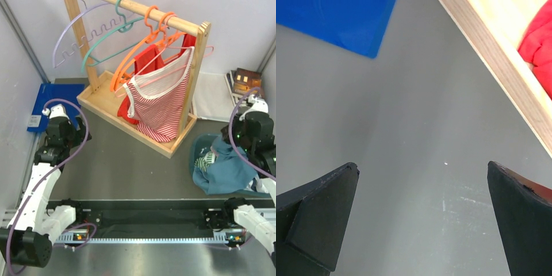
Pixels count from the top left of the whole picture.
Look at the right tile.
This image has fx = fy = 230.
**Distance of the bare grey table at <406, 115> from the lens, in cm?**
32.0 cm

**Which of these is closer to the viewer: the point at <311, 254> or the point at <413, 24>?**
The point at <311, 254>

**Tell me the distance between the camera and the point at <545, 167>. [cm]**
35.1 cm

